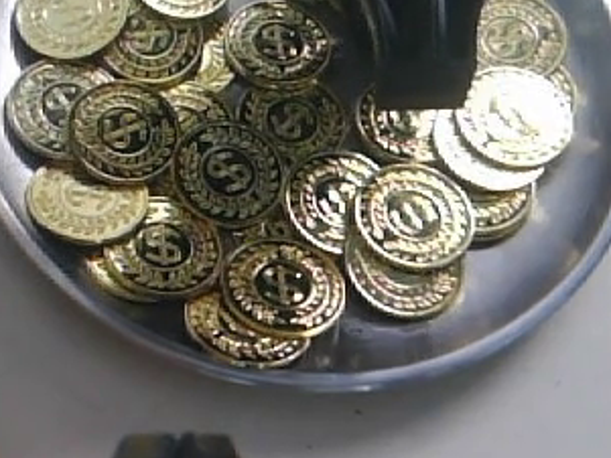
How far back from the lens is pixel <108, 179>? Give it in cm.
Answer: ~27.5 centimeters
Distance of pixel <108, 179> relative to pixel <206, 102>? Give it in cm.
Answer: ~4.0 centimeters
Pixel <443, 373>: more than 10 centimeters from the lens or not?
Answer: yes
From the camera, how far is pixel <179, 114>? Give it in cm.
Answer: ~29.0 centimeters
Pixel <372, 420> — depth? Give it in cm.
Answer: ~26.7 centimeters
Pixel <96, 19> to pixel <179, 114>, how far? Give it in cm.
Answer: ~4.0 centimeters
